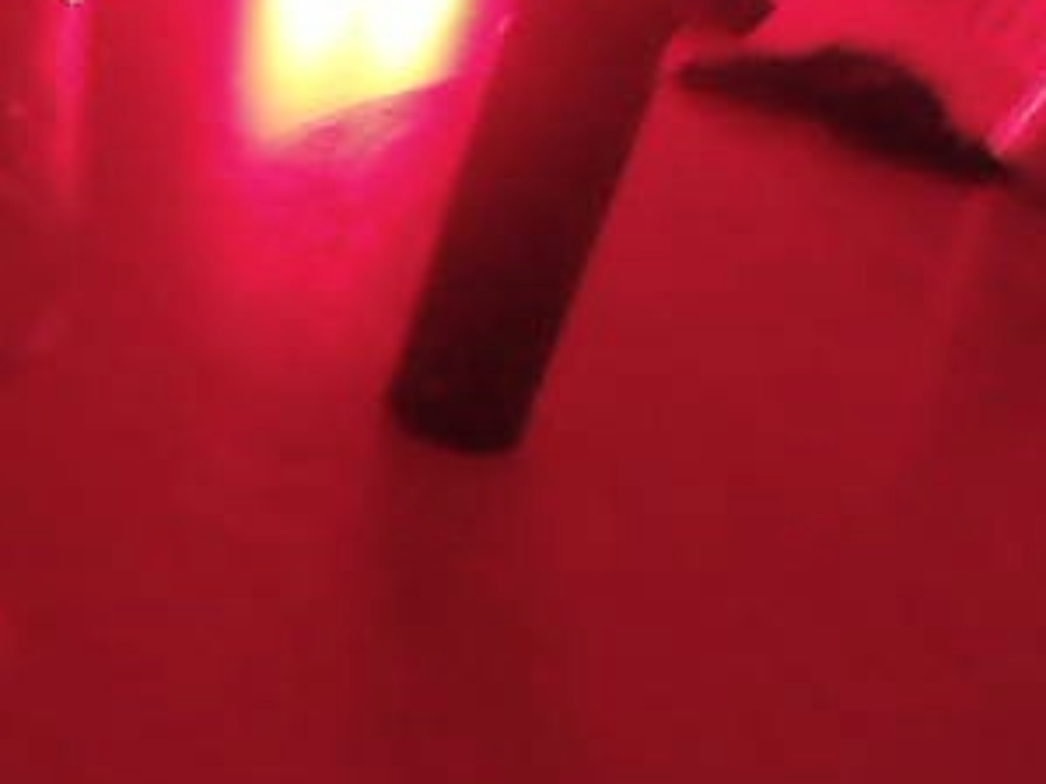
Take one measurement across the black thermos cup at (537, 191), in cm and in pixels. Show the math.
Real span ≈ 5.9 cm
Opposite edges: (463, 166), (605, 215)
Span in the image = sqrt((605 - 463)^2 + (215 - 166)^2) = 150 px
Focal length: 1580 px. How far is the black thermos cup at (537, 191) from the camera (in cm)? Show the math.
Depth = focal length * real span / span in the image = 1580 * 5.9 / 150 = 62.1 cm
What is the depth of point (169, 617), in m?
0.554
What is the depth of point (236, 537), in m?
0.599
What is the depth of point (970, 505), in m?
0.750
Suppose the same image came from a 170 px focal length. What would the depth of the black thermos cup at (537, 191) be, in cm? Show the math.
Depth = focal length * real span / span in the image = 170 * 5.9 / 150 = 6.7 cm
